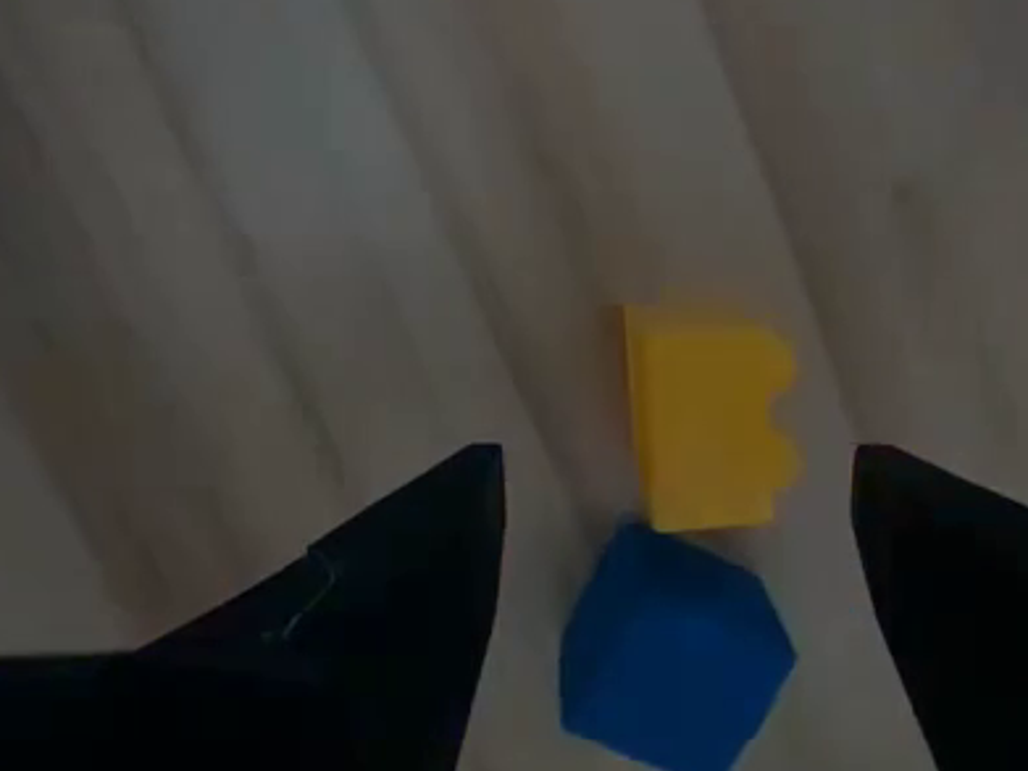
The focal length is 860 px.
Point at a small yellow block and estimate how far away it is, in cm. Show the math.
Position in the image: (711, 367)
Opposite edges: (707, 317), (721, 527)
Apparent size = sqrt((721 - 707)**2 + (527 - 317)**2) = 210 px
Real size ~ 3.3 cm
Depth = focal length * real size / apparent size = 860 * 3.3 / 210 = 13.5 cm
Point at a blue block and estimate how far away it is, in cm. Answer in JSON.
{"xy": [677, 643], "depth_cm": 13.9}
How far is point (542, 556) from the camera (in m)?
0.17
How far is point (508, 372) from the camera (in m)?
0.16
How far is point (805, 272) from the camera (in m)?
0.16
